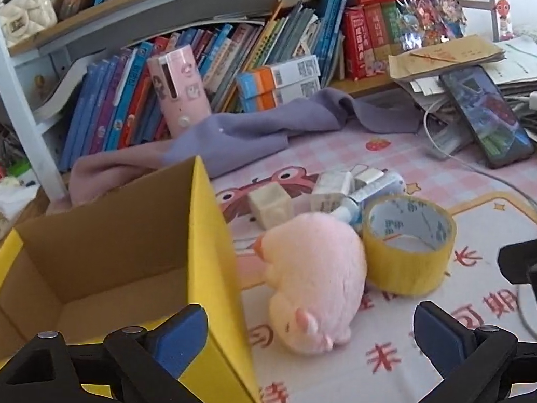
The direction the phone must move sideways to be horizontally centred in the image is left.
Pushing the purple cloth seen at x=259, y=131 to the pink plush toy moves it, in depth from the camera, closer
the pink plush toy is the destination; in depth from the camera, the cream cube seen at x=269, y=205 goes closer
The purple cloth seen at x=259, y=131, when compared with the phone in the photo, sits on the left.
